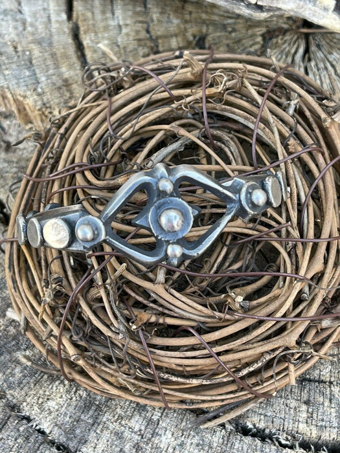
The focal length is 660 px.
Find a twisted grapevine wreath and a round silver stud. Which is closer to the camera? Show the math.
Twisted grapevine wreath: at (213, 292), depth ≈ 16.1 cm
Round silver stud: at (56, 233), depth ≈ 13.9 cm
Compare the depths: 13.9 < 16.1
Closer to the camera: round silver stud
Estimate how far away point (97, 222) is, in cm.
13.7
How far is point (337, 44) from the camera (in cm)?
18.5
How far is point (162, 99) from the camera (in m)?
0.17
